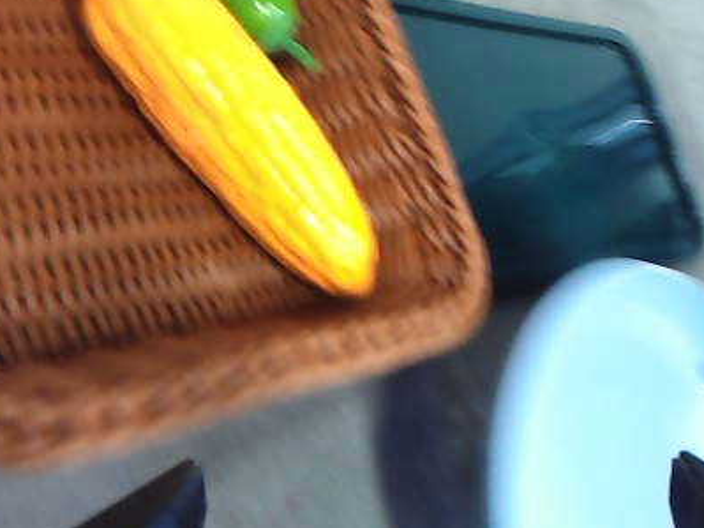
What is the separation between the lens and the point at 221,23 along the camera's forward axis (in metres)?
0.287

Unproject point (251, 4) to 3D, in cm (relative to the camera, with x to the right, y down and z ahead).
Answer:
(-3.7, -9.7, 31.1)

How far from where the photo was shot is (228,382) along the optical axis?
0.232 metres

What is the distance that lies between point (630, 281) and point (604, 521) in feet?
0.383

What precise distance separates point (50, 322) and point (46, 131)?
6.8 cm

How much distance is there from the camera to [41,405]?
0.203 m

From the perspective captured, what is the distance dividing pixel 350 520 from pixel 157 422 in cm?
11.7

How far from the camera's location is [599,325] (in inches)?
15.15

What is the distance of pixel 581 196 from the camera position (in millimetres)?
458

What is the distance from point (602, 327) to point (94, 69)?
25.2 cm

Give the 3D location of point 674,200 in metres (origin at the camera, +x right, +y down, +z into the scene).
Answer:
(0.213, -0.042, 0.514)

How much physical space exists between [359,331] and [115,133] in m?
0.118

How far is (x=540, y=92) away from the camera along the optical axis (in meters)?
0.472

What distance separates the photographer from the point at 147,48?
28.0 centimetres

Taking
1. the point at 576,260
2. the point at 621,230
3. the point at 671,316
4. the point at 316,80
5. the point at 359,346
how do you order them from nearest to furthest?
the point at 359,346
the point at 316,80
the point at 671,316
the point at 576,260
the point at 621,230

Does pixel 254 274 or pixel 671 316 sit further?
pixel 671 316

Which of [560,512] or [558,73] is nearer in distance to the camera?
[560,512]

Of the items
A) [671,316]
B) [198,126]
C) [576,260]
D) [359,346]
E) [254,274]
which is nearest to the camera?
[359,346]

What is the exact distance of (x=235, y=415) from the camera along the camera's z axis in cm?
29.8

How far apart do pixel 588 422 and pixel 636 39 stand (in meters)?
0.315

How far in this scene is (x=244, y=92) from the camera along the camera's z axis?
283 mm

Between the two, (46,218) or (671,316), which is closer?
(46,218)

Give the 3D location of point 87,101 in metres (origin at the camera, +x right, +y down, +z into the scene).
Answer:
(-0.094, -0.058, 0.303)
